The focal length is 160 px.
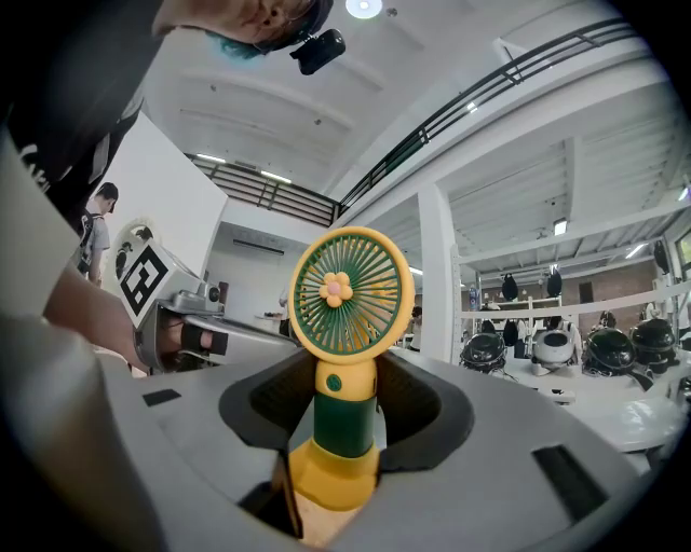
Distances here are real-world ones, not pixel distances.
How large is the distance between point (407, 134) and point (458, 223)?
1.712 meters

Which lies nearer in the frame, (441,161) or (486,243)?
(441,161)

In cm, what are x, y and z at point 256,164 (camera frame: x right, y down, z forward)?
(-212.5, -254.1, 309.5)

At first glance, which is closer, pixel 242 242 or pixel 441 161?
pixel 441 161

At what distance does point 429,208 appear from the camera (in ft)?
4.592

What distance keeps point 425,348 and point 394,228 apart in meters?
2.140

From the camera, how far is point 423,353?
3.843 ft

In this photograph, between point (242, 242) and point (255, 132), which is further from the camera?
point (242, 242)

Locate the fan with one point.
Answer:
[349,290]

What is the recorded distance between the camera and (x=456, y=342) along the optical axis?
1055 mm

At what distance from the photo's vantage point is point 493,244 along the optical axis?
8.492 feet

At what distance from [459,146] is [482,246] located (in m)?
2.489

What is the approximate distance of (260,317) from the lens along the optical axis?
3108mm

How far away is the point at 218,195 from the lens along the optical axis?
1.256m

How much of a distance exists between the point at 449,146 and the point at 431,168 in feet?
0.966

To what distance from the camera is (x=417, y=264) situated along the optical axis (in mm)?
4301

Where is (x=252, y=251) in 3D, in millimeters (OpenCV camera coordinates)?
(-2154, -478, 3356)

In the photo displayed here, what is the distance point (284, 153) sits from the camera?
111.72 inches
